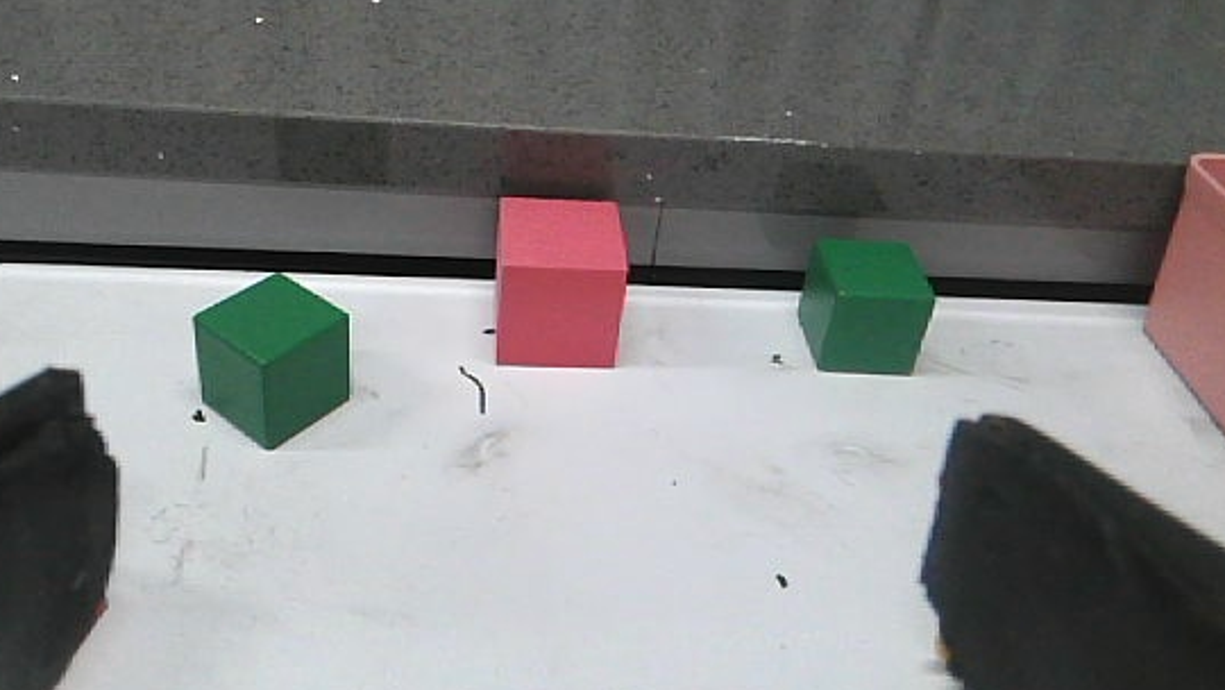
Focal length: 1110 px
What distance is the pink bin from the camera at?
=> 54.3 cm
For a 10 cm opening, is the green cube seen at (x=271, y=346) narrow enough? Yes or no?
=> yes
I want to know how far the pink cube seen at (x=559, y=246) is from the camera.
=> 52.4 cm
How wide should I open the fingers to get around the pink cube seen at (x=559, y=246)?
=> 5.9 cm
Need depth of the green cube seen at (x=271, y=346) from the camera.
=> 46.6 cm
